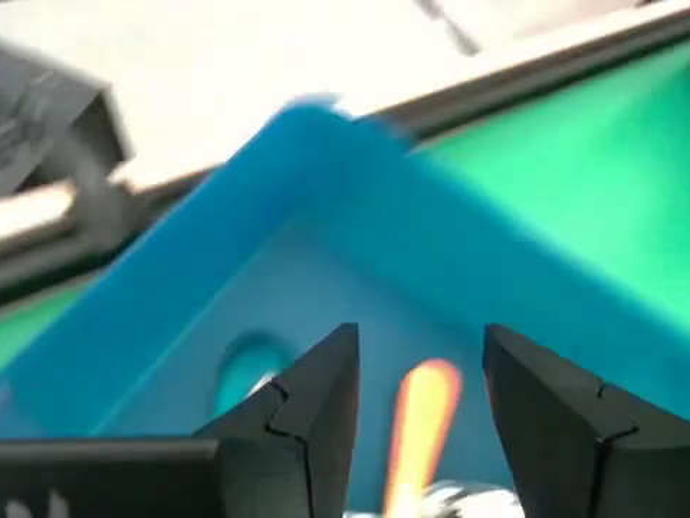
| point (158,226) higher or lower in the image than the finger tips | higher |
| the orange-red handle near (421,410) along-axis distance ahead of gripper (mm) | 60 |
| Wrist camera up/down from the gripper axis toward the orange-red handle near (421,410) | down |
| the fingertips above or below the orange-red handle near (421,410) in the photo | above |
